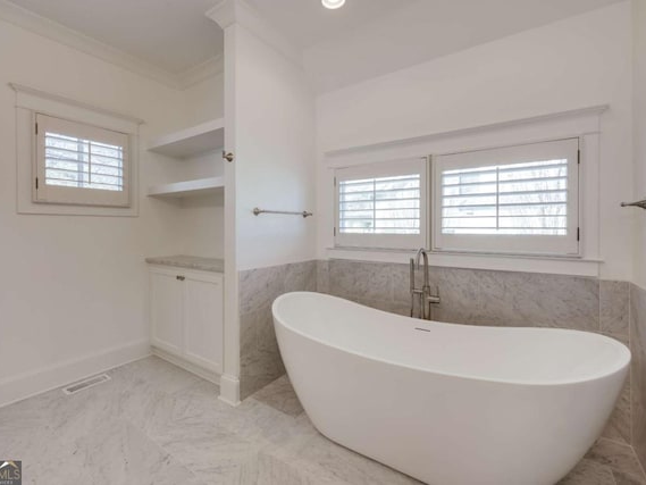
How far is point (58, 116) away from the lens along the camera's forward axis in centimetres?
202

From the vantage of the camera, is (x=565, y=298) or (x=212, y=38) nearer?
(x=565, y=298)

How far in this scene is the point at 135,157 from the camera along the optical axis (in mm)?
2488

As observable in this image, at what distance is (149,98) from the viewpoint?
2.58 metres

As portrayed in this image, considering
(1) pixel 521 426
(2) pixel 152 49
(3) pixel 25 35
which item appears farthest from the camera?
(2) pixel 152 49

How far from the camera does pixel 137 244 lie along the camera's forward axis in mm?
2514

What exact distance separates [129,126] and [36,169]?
787 millimetres

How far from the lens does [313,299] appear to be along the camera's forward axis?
2102 mm

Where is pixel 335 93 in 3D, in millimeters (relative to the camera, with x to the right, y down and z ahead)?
(99, -1284, 2483)

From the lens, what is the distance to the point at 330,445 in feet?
5.05

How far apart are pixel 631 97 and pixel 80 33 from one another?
3557mm

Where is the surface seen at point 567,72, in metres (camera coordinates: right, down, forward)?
(1.40, -0.98, 1.71)

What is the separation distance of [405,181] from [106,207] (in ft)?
7.93

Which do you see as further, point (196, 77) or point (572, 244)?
point (196, 77)

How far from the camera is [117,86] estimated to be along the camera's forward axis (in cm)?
235

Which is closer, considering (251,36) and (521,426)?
(521,426)

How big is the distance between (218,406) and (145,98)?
2661 millimetres

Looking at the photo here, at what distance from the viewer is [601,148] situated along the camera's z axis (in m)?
1.64

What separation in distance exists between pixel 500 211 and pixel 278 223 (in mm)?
1510

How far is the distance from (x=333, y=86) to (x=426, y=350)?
2188mm

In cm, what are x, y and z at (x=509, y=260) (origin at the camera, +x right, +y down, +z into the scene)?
(117, 12, 187)

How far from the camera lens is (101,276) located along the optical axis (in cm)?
227

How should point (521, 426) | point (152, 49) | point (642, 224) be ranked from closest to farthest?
point (521, 426)
point (642, 224)
point (152, 49)
